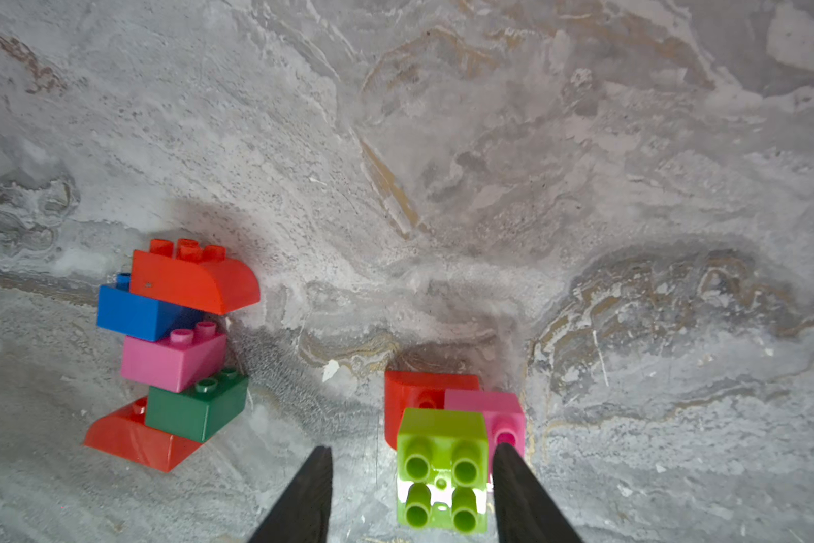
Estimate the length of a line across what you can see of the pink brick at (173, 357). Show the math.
Physical size ~ 2.5 cm
Endpoints: (169, 335), (180, 390)
Apparent size = sqrt((180 - 169)**2 + (390 - 335)**2) = 56 px
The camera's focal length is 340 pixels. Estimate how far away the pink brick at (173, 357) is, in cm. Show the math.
Distance from the camera = focal length * physical size / apparent size = 340 * 2.5 / 56 = 15.2 cm
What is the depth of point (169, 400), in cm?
16.3
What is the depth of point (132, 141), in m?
0.187
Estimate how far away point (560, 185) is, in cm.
15.9
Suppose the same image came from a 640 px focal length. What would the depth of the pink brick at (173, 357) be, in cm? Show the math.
Distance from the camera = focal length * physical size / apparent size = 640 * 2.5 / 56 = 28.6 cm
